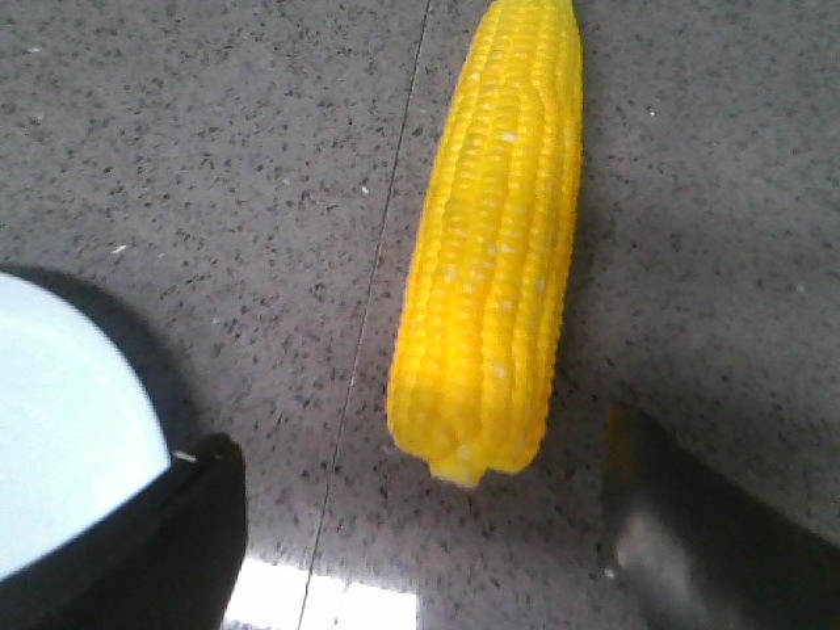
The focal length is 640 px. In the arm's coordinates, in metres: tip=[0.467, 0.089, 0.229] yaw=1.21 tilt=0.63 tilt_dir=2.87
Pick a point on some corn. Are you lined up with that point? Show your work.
Corn: at (482, 311)
Going straight down, the gripper lands at: (447, 477)
Error right in the picture ≈ 0.012 m
Error up in the picture ≈ 0.045 m
Picture right, in the arm's axes = (cos(yaw), sin(yaw)) = (cos(1.21), sin(1.21)) = (0.353, 0.936)
Picture up, in the arm's axes = (-sin(yaw), cos(yaw)) = (-0.936, 0.353)
Move = error right × picture right + error up × picture up = 0.012 × (0.353, 0.936) + 0.045 × (-0.936, 0.353) = (-0.038, 0.027) m
New position = tip + move = (0.467, 0.089) + (-0.038, 0.027) = (0.429, 0.116) m
Length of the move = √((-0.038)² + 0.027²) = 0.047 m
Lined up (within 0.02 m)? 0.047 ≥ 0.02, so no
